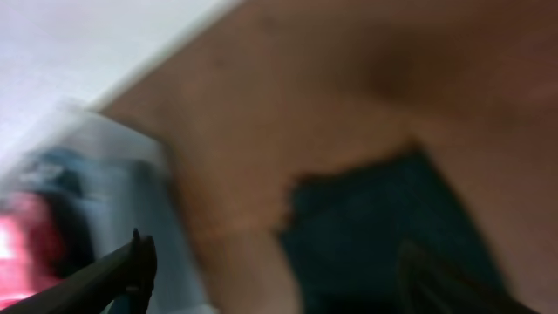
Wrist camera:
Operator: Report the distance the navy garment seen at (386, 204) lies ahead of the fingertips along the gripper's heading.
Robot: 17.6 cm.
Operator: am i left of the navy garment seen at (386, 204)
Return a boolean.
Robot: True
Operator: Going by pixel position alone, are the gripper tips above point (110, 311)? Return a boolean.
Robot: True.
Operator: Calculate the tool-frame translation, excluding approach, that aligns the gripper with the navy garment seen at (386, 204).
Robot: 11.4 cm to the right and 9.7 cm down.
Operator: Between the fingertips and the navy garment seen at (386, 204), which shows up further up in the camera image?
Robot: The navy garment seen at (386, 204).
